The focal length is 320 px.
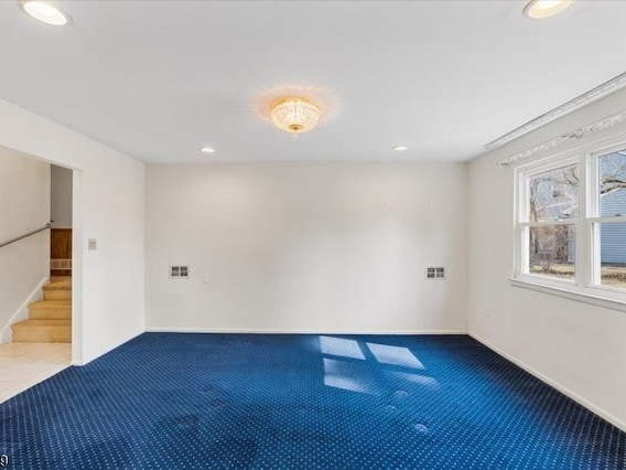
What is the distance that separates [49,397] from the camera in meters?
2.62

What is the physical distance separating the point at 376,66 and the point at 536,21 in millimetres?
804

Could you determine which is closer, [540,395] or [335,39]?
[335,39]

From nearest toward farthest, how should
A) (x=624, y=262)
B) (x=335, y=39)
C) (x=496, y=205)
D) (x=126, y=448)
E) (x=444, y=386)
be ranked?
(x=335, y=39) < (x=126, y=448) < (x=624, y=262) < (x=444, y=386) < (x=496, y=205)

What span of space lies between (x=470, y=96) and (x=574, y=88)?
0.69 metres

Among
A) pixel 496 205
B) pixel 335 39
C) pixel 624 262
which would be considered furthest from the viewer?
pixel 496 205

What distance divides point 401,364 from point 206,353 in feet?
7.20

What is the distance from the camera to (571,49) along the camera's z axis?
1.87 meters

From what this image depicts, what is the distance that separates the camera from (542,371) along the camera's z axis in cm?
314

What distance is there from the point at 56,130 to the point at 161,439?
2.86 metres

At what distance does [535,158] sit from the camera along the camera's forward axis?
3244 mm

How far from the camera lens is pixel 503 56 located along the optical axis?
6.34ft

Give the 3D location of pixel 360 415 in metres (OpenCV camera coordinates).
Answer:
(0.36, 1.37, 2.46)

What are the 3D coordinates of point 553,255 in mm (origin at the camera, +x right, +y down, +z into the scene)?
(2307, 196, 3185)

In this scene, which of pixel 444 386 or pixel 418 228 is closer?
pixel 444 386

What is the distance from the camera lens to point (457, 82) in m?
2.23

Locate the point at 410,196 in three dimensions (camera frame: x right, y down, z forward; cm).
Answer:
(135, -53, 453)

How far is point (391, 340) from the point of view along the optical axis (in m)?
4.23

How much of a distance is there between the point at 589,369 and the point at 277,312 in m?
3.28

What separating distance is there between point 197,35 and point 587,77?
8.12 ft

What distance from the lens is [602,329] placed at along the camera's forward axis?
2.49 metres

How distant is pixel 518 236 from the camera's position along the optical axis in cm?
356

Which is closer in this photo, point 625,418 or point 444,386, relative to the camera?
point 625,418
